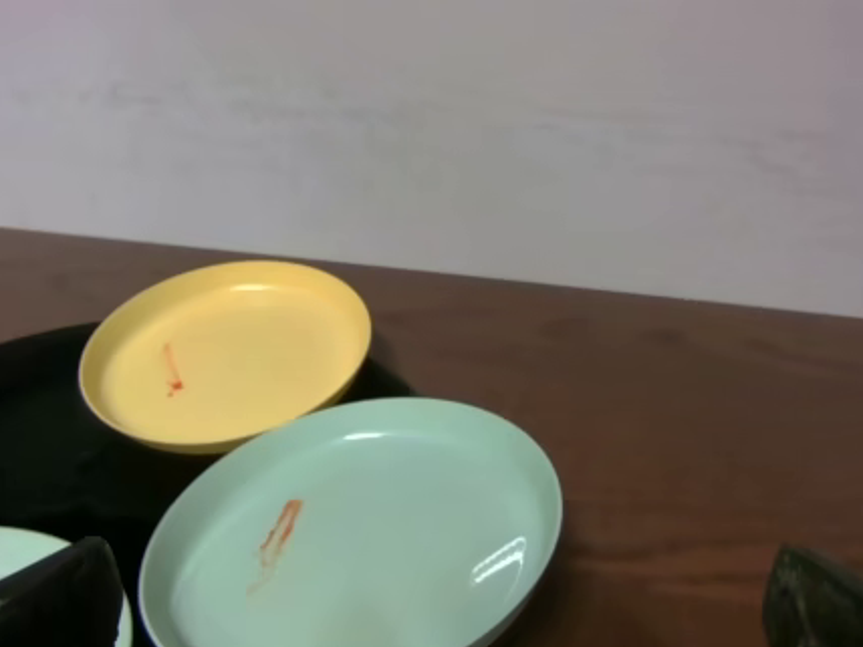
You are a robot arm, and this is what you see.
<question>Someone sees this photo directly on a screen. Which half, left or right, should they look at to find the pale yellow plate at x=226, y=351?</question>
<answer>Left.</answer>
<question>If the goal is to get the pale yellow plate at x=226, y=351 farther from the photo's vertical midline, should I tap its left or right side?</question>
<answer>Right.</answer>
